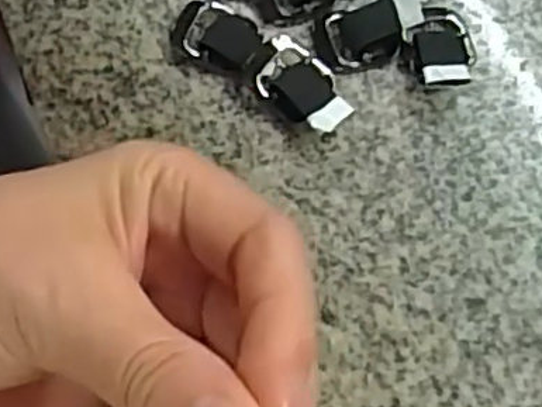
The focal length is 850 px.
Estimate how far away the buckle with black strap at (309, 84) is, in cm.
29.7
